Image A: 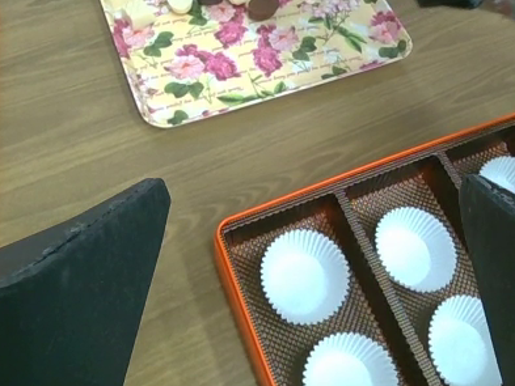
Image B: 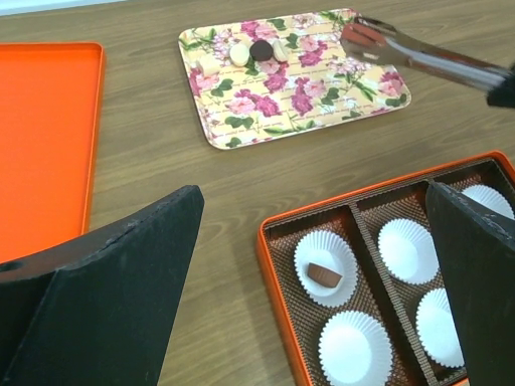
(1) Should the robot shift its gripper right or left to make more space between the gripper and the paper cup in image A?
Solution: Left
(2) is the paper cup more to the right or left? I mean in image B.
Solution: Right
